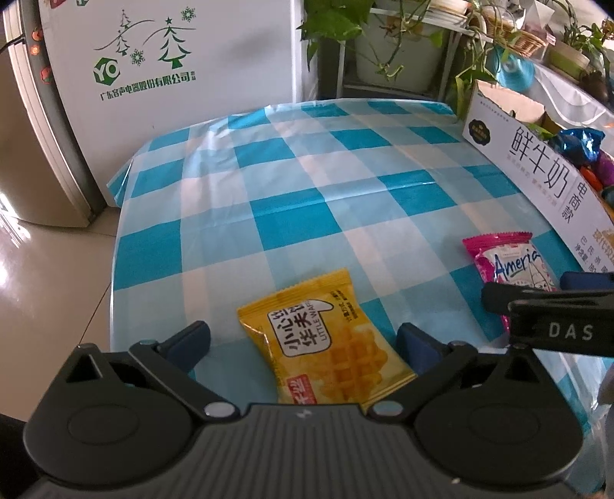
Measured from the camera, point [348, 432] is 5.2 centimetres away.
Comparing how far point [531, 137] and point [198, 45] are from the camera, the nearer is point [531, 137].
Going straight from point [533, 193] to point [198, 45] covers 46.9 centimetres.
